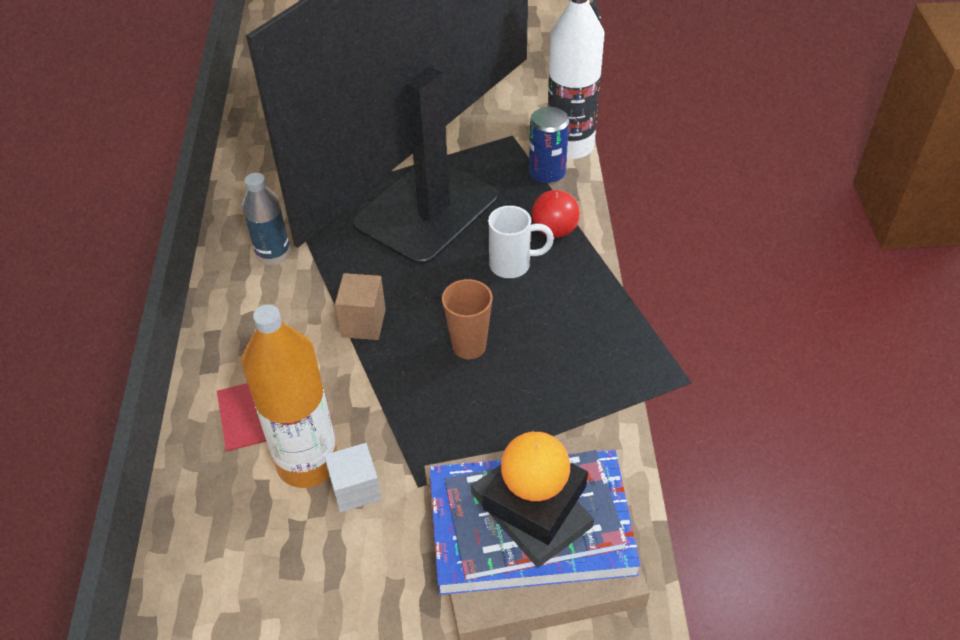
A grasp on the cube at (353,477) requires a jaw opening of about 0.2 feet.
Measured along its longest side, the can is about 0.4 feet.
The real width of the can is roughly 0.2 feet.
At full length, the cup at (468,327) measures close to 0.4 feet.
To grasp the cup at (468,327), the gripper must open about 0.2 feet.
